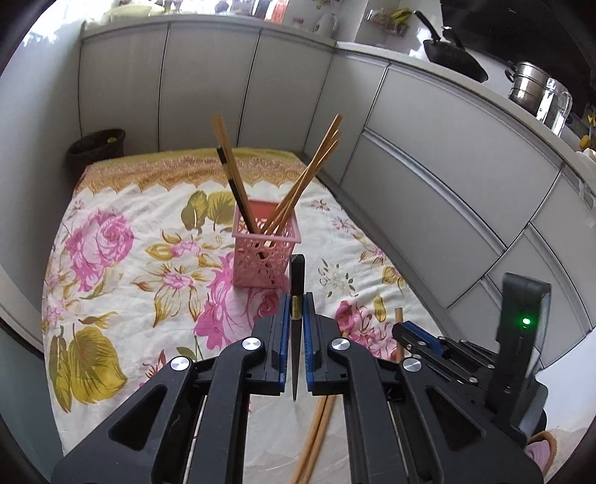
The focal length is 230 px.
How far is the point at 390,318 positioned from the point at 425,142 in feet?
2.069

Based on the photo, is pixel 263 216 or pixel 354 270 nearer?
pixel 263 216

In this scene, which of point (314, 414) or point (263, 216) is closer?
point (314, 414)

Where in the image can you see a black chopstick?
(297, 275)

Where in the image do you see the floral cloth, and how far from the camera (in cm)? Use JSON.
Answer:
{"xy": [123, 282], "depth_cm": 25.2}

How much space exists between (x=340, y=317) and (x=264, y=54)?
1077mm

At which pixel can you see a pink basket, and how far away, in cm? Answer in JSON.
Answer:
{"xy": [262, 256], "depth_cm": 27.8}

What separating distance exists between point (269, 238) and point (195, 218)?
20.1cm

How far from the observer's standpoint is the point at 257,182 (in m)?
0.505

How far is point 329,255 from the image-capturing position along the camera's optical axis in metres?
0.401

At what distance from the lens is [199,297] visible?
0.282m

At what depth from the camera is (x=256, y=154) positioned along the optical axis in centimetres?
58.9

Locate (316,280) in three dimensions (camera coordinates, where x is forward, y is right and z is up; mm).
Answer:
(356, 28, -57)

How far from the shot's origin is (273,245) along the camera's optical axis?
10.54 inches

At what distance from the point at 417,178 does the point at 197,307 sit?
30.46 inches

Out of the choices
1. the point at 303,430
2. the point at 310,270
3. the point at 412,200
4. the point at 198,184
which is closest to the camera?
the point at 303,430

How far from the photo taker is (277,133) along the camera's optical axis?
113.6 centimetres

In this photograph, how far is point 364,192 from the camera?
95.2cm

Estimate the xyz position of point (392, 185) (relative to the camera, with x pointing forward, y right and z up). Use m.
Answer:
(0.817, 0.363, 0.225)

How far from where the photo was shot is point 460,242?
0.605 m
